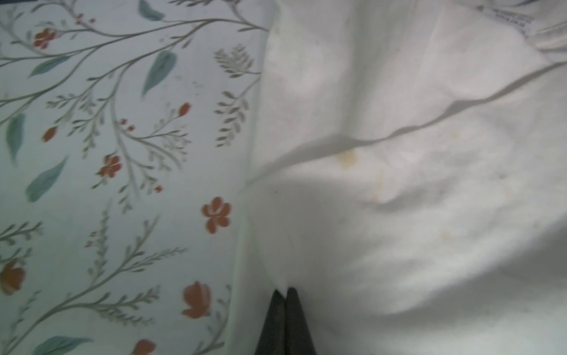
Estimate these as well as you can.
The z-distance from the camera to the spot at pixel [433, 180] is 89 millimetres.
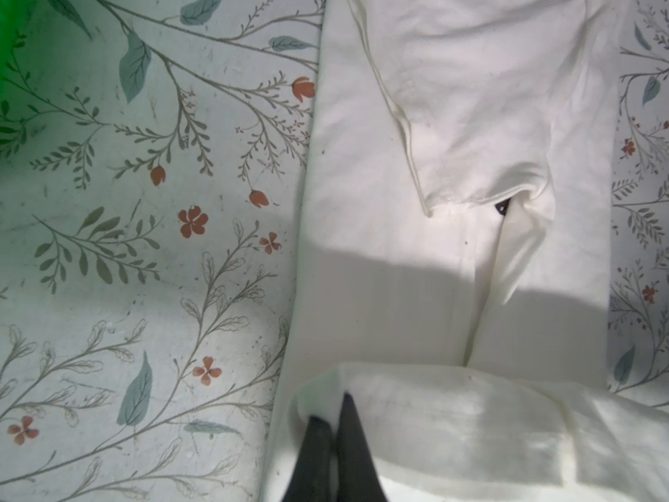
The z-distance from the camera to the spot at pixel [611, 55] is 232 millimetres.
